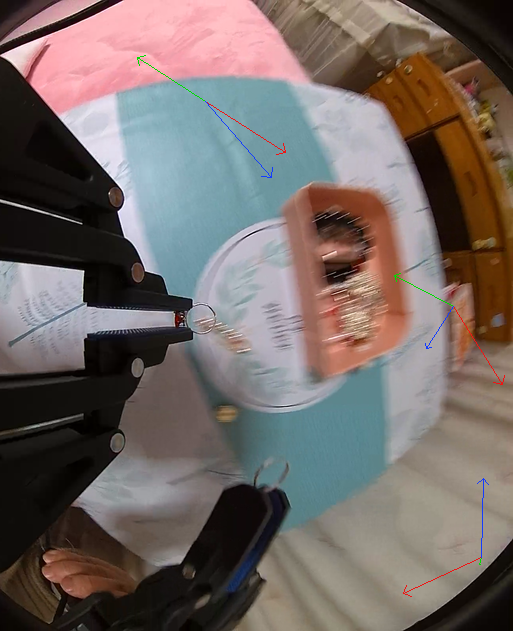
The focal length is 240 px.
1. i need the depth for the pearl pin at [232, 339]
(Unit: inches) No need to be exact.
10 inches
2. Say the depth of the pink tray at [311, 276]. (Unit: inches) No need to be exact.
8 inches
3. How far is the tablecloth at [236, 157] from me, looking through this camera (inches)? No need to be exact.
9 inches
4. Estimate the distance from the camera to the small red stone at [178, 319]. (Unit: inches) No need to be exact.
5 inches
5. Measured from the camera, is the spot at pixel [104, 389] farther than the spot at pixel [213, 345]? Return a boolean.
false
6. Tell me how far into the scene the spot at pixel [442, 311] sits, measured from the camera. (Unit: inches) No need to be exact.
14 inches
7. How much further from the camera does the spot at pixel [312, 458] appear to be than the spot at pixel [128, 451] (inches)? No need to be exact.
3 inches
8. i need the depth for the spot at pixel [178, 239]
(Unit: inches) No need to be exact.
9 inches
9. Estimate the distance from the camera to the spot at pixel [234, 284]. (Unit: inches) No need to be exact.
9 inches
